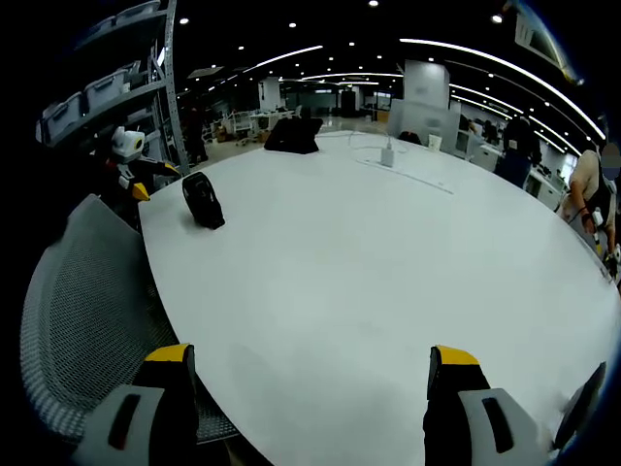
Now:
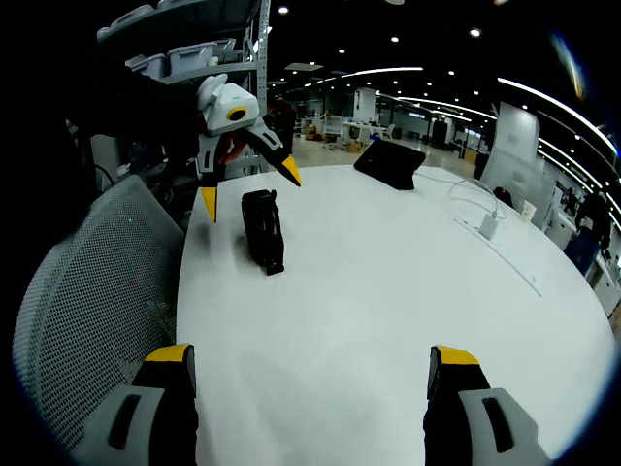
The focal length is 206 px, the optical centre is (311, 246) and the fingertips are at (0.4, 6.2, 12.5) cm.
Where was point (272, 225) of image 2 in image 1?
[209, 193]
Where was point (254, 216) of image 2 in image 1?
[194, 188]
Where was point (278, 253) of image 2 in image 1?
[218, 213]
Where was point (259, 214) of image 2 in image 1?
[198, 186]
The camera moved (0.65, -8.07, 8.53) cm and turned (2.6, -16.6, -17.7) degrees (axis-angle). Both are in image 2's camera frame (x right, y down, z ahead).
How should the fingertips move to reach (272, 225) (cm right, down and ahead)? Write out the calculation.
In image 1: (209, 193)
Lens distortion: too large to triangulate
Depth ≈ 25.5 cm
Right of the camera ≈ -5.0 cm
Down from the camera ≈ -2.6 cm
Offset = (right, down, depth) - fingertips = (-5.0, -2.6, 25.5) - (0.4, 6.2, 12.5) = (-5.4, -8.8, 13.0) cm
Would closing now pinch that exact spot? no
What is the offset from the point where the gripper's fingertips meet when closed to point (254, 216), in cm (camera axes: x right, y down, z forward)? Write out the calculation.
In image 1: (194, 188)
Lens distortion: too large to triangulate
Depth ≈ 25.3 cm
Right of the camera ≈ -7.2 cm
Down from the camera ≈ -3.8 cm
Offset = (right, down, depth) - fingertips = (-7.2, -3.8, 25.3) - (0.4, 6.2, 12.5) = (-7.6, -10.0, 12.8) cm
Would closing now pinch that exact spot? no
